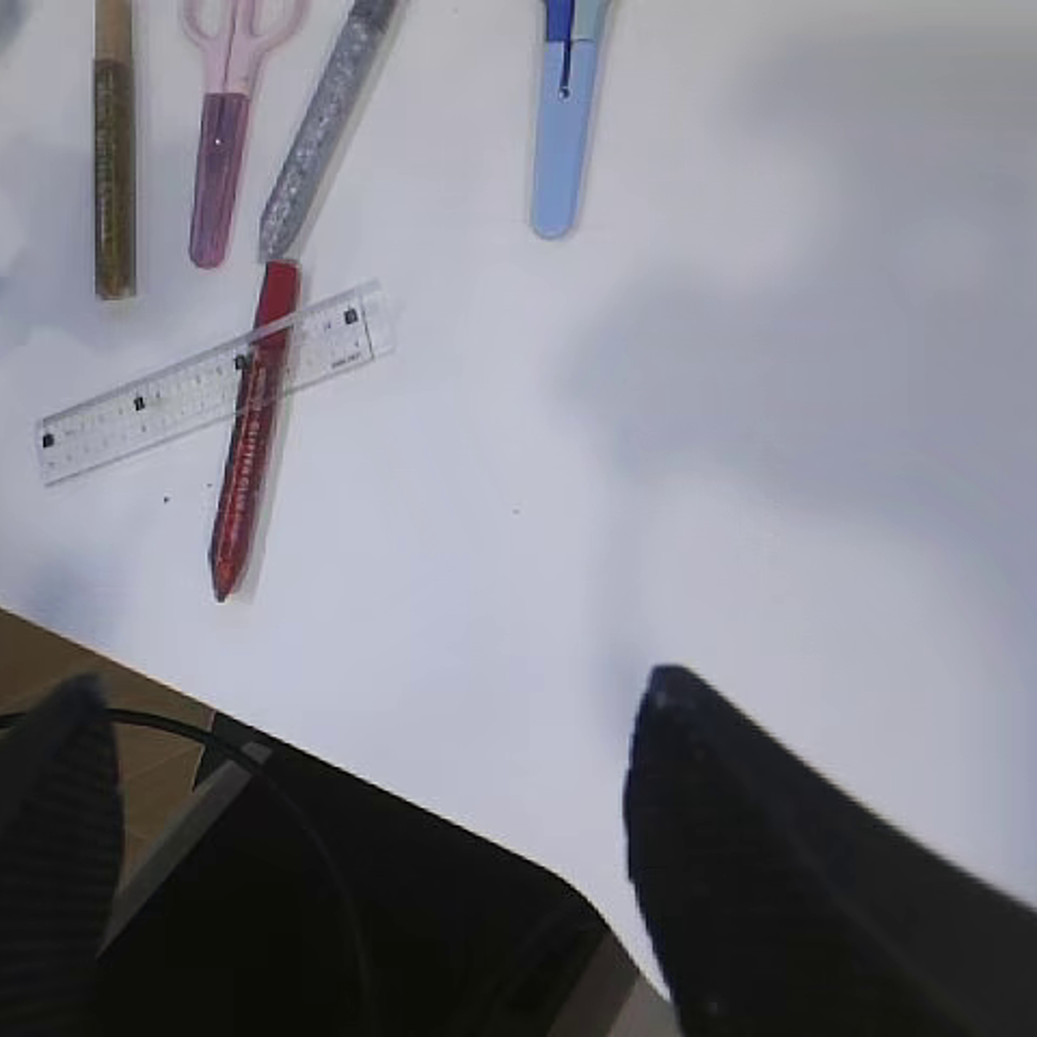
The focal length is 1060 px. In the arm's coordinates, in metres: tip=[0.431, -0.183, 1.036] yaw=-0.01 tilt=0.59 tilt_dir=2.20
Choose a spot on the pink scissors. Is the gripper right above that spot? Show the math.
Pink scissors: pixel (234, 52)
Spot straight below the gripper: (626, 575)
Error right in the picture ≈ -0.153 m
Error up in the picture ≈ 0.206 m
Picture right, in the arm's axes = (cos(yaw), sin(yaw)) = (cos(-0.01), sin(-0.01)) = (1.000, -0.010)
Picture up, in the arm's axes = (-sin(yaw), cos(yaw)) = (0.010, 1.000)
Move = error right × picture right + error up × picture up = -0.153 × (1.000, -0.010) + 0.206 × (0.010, 1.000) = (-0.151, 0.208) m
Goal = tip + move = (0.431, -0.183) + (-0.151, 0.208) = (0.280, 0.025) m
Length of the move = √((-0.151)² + 0.208²) = 0.257 m
Lined up (within 0.02 m)? 0.257 ≥ 0.02, so no
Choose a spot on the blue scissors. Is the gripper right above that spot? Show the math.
Blue scissors: pixel (567, 74)
Spot straight below the gripper: (626, 575)
Error right in the picture ≈ -0.019 m
Error up in the picture ≈ 0.174 m
Picture right, in the arm's axes = (cos(yaw), sin(yaw)) = (cos(-0.01), sin(-0.01)) = (1.000, -0.010)
Picture up, in the arm's axes = (-sin(yaw), cos(yaw)) = (0.010, 1.000)
Move = error right × picture right + error up × picture up = -0.019 × (1.000, -0.010) + 0.174 × (0.010, 1.000) = (-0.017, 0.174) m
Goal = tip + move = (0.431, -0.183) + (-0.017, 0.174) = (0.414, -0.009) m
Length of the move = √((-0.017)² + 0.174²) = 0.175 m
Lined up (within 0.02 m)? 0.175 ≥ 0.02, so no
